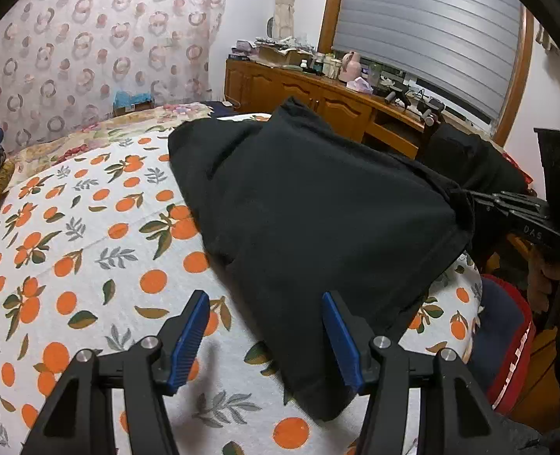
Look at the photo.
farther item, the garment at (308, 216) vs pixel (438, 109): pixel (438, 109)
line length the orange-print sheet at (75, 255) to the garment at (308, 216): 8 inches
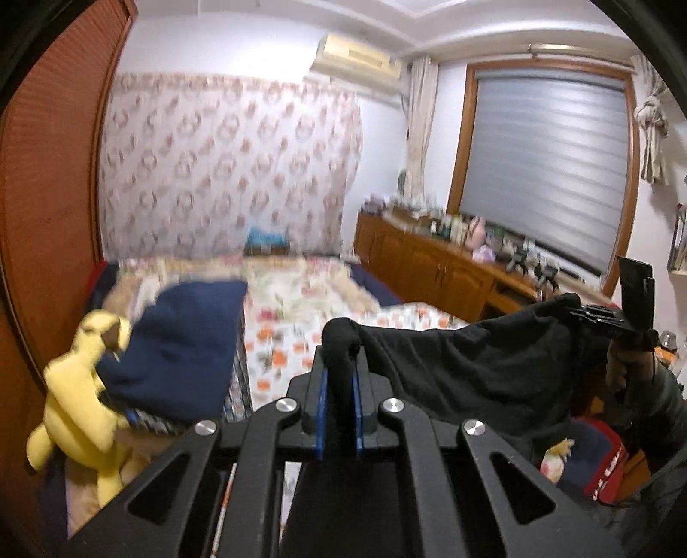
farther item, pixel (311, 198) vs the black garment at (472, 369): pixel (311, 198)
line length the black garment at (472, 369) to pixel (308, 206): 88 inches
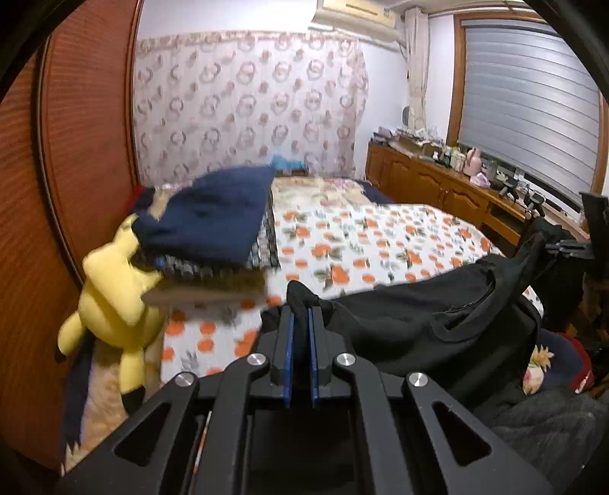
farther item, the orange-print sheet at (365, 248) vs pixel (207, 95): pixel (207, 95)
line length the orange-print sheet at (365, 248) to the yellow plush toy at (114, 289): 20 inches
